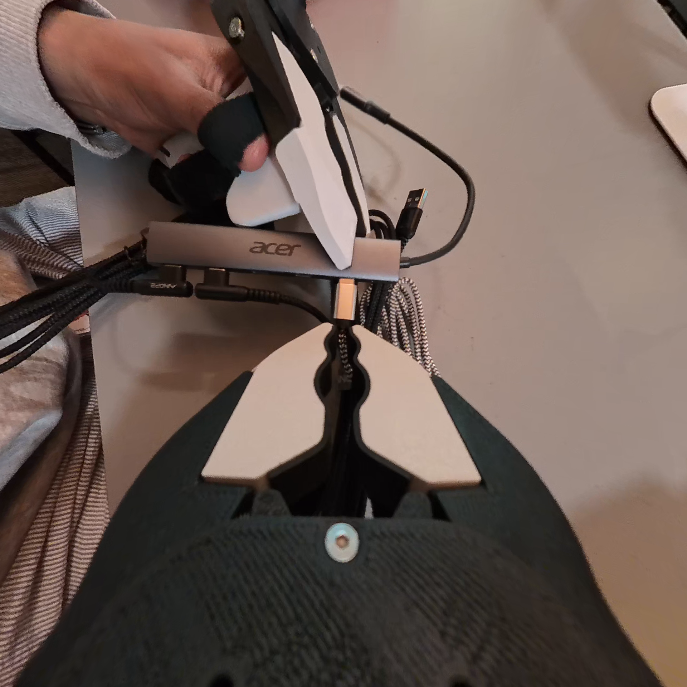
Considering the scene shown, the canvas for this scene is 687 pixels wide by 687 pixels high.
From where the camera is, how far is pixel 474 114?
0.247m

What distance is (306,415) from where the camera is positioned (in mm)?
81

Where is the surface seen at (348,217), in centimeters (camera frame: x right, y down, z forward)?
(0.2, -5.8, 13.2)

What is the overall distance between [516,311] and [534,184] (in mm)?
115

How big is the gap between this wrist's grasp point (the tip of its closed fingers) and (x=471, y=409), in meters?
0.077

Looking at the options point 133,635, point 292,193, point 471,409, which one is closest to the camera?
point 133,635

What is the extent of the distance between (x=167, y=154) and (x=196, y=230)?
80 millimetres

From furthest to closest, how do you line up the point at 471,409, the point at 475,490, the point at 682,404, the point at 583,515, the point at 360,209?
the point at 682,404
the point at 583,515
the point at 360,209
the point at 471,409
the point at 475,490

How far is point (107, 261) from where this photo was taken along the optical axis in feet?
0.513

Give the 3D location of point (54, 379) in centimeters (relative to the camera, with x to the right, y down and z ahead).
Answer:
(-18.3, 2.3, 18.2)

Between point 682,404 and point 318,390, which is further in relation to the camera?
point 682,404

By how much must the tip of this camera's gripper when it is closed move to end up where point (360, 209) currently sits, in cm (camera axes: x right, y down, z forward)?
(0.9, -6.3, 0.5)

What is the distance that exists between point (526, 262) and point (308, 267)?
17.1 centimetres

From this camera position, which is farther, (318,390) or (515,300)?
(515,300)

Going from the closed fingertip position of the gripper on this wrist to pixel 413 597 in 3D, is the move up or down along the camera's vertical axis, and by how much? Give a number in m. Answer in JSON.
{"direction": "down", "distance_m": 0.046}

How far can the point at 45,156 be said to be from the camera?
76.8cm

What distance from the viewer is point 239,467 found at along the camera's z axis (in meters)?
0.067

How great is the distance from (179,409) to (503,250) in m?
0.244

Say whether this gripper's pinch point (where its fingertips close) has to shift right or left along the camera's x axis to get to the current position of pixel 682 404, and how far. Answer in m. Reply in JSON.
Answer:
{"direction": "right", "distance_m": 0.229}

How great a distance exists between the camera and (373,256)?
5.55 inches

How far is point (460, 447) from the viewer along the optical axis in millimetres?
72

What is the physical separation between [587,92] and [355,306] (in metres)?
0.322

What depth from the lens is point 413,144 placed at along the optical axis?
0.235 m

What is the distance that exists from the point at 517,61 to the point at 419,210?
0.774 feet

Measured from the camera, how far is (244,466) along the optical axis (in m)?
0.067

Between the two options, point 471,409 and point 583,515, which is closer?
point 471,409

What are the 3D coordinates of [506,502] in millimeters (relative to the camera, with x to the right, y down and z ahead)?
(35, 34, 61)
